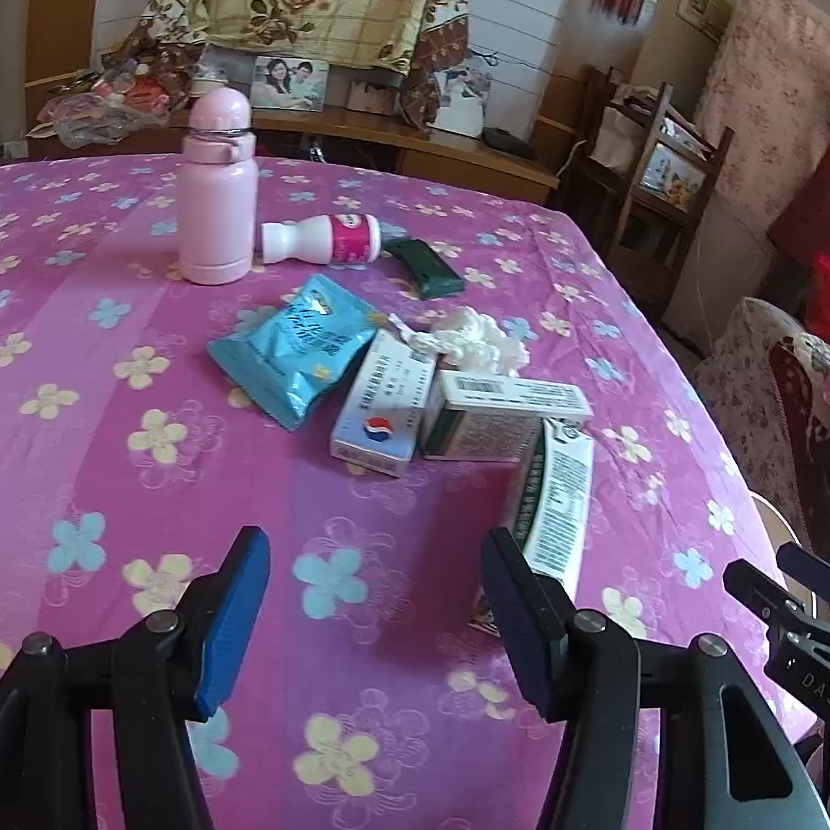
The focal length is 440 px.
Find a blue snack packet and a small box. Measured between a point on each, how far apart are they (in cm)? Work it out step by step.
Blue snack packet: pixel (298, 355), depth ≈ 27.7 cm
Small box: pixel (378, 424), depth ≈ 26.1 cm
Offset across the image ≈ 6.7 cm
Depth offset = 27.7 - 26.1 = 1.6 cm
Distance = √(offset across the image² + depth offset²) = √(6.7² + 1.6²) = 6.9 cm
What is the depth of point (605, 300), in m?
0.514
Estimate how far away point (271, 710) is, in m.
0.162
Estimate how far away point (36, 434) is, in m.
0.224
